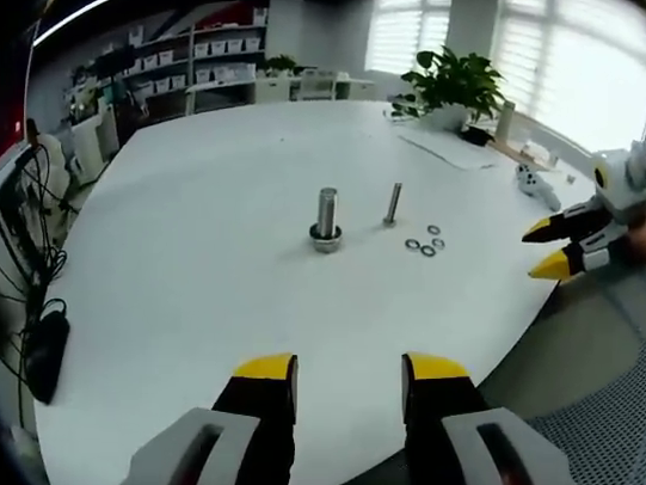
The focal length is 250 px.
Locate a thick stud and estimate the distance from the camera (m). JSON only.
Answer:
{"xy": [326, 219], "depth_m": 0.258}

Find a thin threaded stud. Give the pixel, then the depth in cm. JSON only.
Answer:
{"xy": [393, 204], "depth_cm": 30.1}

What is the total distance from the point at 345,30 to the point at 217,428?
4.928 meters

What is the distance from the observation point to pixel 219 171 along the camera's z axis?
427 millimetres

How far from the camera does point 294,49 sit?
11.944ft

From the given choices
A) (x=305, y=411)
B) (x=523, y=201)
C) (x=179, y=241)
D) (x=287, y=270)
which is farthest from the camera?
(x=523, y=201)

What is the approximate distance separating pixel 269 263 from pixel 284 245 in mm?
32

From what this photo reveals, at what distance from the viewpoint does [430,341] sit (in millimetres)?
196

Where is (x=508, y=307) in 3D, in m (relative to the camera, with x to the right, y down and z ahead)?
(0.204, 0.073, 0.220)

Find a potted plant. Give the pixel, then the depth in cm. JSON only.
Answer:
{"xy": [454, 81], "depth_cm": 70.7}

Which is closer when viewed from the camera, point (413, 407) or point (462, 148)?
point (413, 407)

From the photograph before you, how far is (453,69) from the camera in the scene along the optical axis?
69.4cm

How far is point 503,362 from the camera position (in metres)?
0.169

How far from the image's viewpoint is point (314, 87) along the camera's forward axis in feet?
8.859

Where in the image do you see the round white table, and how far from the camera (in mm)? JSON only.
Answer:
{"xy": [186, 252], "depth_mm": 266}

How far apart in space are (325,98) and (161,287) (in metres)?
3.122

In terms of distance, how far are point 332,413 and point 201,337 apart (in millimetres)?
125

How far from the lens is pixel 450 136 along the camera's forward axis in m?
0.772

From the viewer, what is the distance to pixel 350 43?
10.762ft

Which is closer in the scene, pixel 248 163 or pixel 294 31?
pixel 248 163

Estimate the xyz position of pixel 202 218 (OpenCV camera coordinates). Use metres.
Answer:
(-0.165, -0.033, 0.317)
